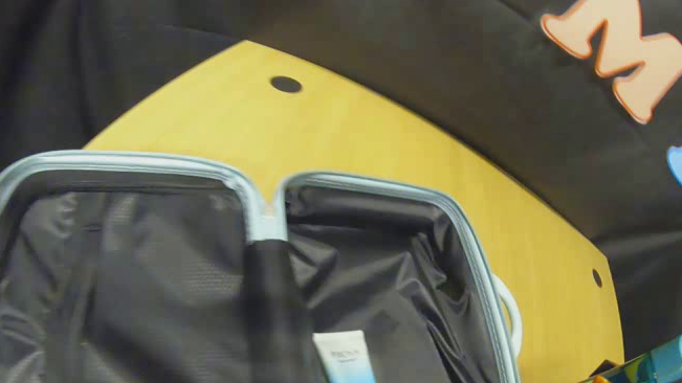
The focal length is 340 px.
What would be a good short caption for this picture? Open suitcase with a tube inside
is pixel (372, 272) more distant from the lens than the pale-blue suitcase located at (106, 162) yes
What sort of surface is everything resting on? It's resting on a light yellow wood-look tabletop.
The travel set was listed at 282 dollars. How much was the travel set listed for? 282 dollars
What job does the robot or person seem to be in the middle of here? Packing or unpacking a case
